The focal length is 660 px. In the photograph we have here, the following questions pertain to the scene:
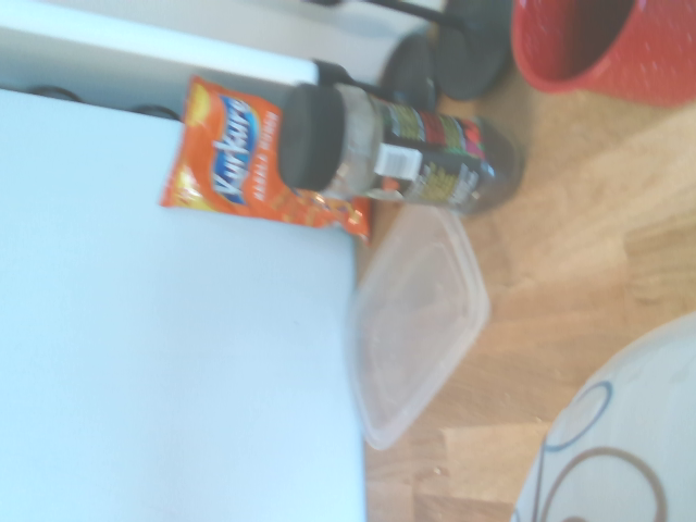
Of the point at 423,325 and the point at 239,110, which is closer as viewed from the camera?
the point at 423,325

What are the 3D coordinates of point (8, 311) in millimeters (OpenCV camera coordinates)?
(-302, 43, 590)

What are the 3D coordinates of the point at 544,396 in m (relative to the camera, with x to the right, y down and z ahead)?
(0.127, 0.086, 0.430)

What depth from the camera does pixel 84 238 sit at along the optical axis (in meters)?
0.637

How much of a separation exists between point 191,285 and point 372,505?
0.908ft

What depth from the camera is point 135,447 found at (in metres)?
0.590

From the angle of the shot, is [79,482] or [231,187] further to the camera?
[231,187]

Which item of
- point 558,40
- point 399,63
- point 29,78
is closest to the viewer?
point 558,40

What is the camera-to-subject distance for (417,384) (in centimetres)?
56.8

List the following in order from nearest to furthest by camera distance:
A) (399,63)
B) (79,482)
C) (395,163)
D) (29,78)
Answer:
1. (395,163)
2. (79,482)
3. (399,63)
4. (29,78)

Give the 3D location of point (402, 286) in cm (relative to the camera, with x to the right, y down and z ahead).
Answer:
(5.0, 2.1, 60.2)

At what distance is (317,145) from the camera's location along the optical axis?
401 mm

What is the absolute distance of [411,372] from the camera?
0.577 meters

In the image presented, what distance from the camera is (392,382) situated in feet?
1.993

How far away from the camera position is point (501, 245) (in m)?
0.480

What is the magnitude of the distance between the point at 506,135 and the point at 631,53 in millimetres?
177

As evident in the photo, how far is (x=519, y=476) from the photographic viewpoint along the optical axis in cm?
44.7

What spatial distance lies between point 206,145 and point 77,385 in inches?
10.25

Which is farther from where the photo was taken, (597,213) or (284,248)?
(284,248)

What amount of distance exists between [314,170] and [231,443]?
0.323 m

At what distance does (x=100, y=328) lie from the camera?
614 millimetres

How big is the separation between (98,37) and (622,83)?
0.383m

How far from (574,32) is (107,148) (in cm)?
48.4
